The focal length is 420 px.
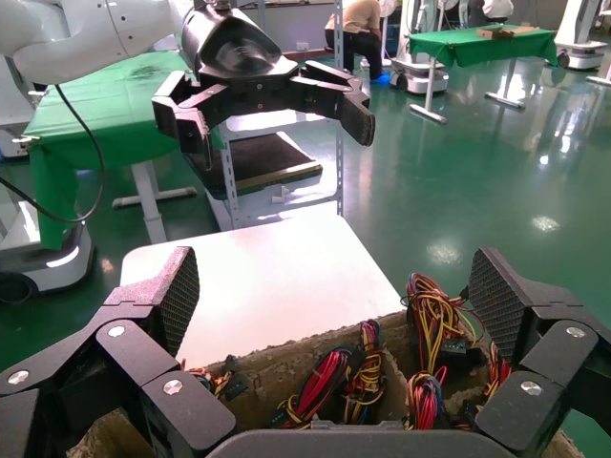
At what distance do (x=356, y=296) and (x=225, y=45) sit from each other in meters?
0.634

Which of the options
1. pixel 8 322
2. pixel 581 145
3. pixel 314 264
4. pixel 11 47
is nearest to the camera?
pixel 11 47

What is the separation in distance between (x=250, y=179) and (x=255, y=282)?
0.937 metres

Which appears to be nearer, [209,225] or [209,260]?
[209,260]

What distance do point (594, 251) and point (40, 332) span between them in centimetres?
254.4

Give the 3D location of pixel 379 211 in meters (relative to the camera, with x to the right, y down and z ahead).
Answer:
(0.429, -0.102, 2.423)

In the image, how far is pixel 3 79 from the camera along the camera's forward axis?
2741 mm

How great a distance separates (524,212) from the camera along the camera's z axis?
2359 mm

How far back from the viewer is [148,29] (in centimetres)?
51.2

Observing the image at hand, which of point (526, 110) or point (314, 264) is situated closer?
point (314, 264)

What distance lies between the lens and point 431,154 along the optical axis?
3089mm

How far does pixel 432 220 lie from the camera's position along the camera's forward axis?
2314mm

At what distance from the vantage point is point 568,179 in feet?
8.803

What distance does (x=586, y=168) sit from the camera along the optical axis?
2798mm

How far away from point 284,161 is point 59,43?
1.467 metres

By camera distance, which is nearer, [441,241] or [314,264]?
[314,264]

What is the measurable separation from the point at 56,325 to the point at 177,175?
1.314 m

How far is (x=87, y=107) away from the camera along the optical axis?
1.434 metres

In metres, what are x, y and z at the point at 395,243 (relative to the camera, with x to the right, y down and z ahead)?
(0.465, 0.077, 2.149)

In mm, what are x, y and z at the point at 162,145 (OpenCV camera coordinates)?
(-468, -274, 1368)

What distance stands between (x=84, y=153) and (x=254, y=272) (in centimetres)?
78.4

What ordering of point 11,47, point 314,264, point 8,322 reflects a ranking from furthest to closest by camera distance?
point 8,322, point 314,264, point 11,47

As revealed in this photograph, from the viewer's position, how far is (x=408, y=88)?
4.497m
